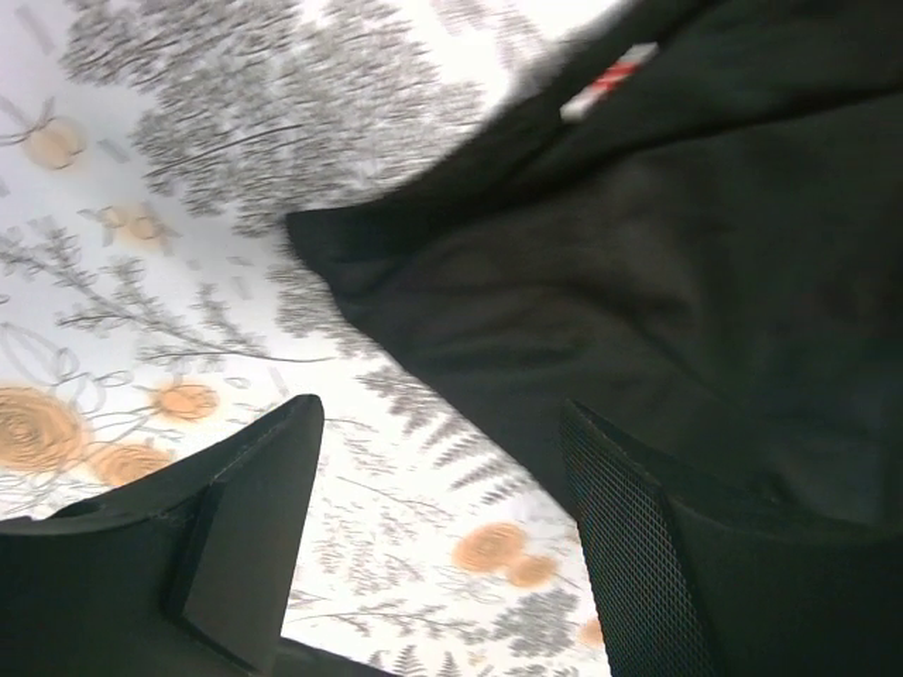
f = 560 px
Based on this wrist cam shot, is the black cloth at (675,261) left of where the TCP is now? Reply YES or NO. NO
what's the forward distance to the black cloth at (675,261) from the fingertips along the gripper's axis 75 millimeters
